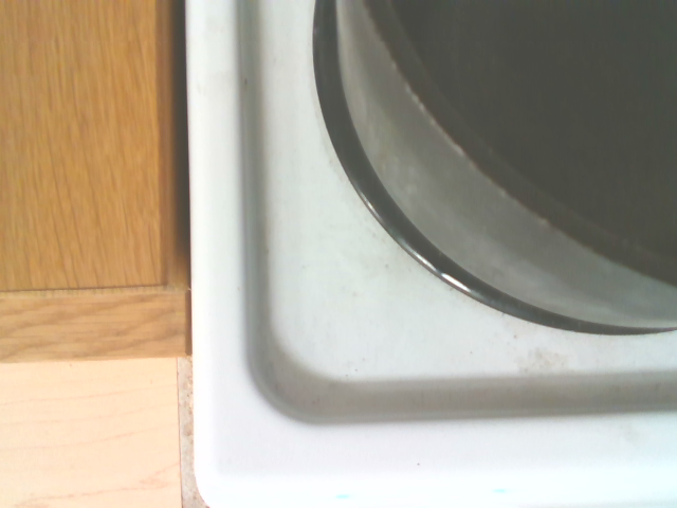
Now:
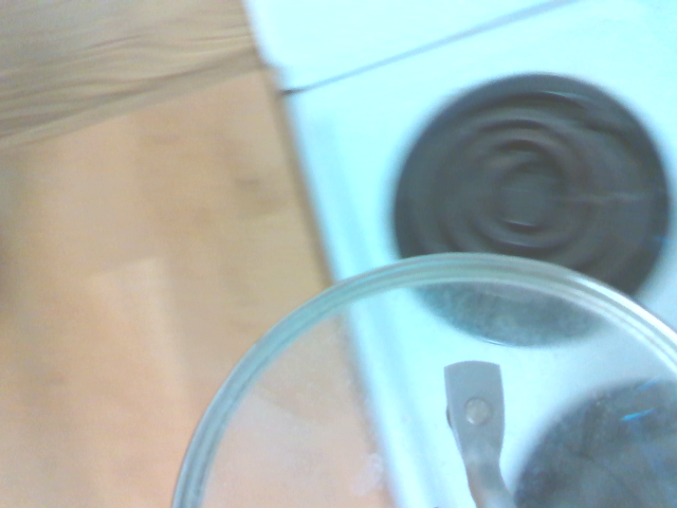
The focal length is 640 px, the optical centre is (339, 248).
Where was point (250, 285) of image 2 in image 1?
out of view
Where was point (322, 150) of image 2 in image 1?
out of view
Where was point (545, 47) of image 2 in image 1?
out of view
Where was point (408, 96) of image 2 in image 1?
out of view
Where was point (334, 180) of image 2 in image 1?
out of view
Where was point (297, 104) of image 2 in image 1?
out of view
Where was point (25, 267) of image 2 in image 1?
out of view
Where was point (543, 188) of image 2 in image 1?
out of view
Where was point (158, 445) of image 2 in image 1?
out of view
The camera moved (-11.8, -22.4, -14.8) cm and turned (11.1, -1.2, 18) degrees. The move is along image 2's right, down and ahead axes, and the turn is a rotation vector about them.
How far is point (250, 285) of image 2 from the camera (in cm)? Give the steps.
Same point in image 1: out of view, so can't triangulate
Depth by eye ≈ 41.3 cm
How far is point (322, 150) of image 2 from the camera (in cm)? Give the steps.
Same point in image 1: out of view, so can't triangulate
Depth by eye ≈ 42.9 cm
